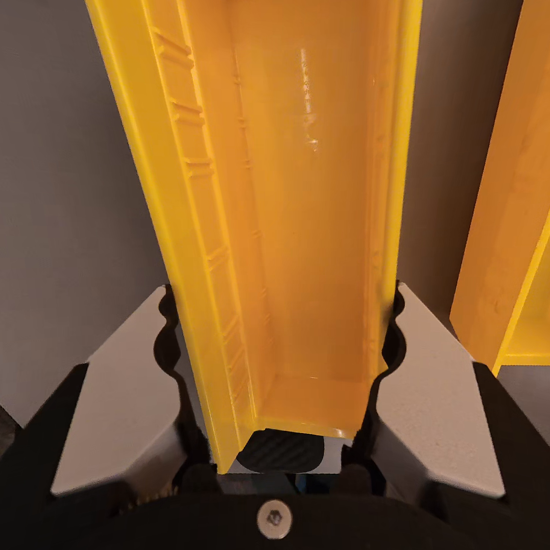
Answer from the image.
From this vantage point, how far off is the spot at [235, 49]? 0.188m.
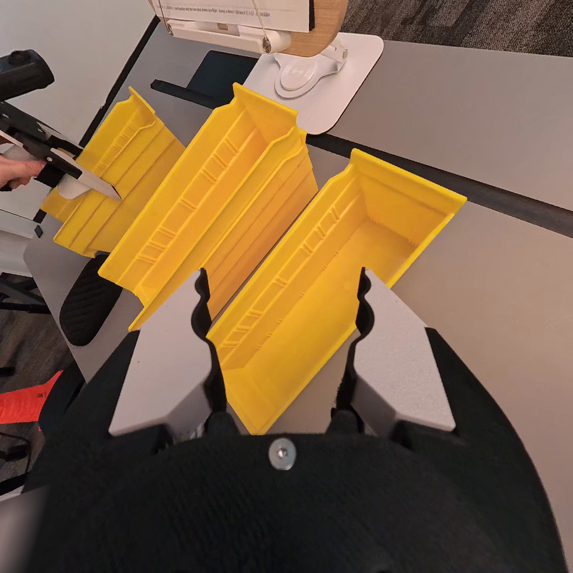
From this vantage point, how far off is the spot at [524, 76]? 0.269m.
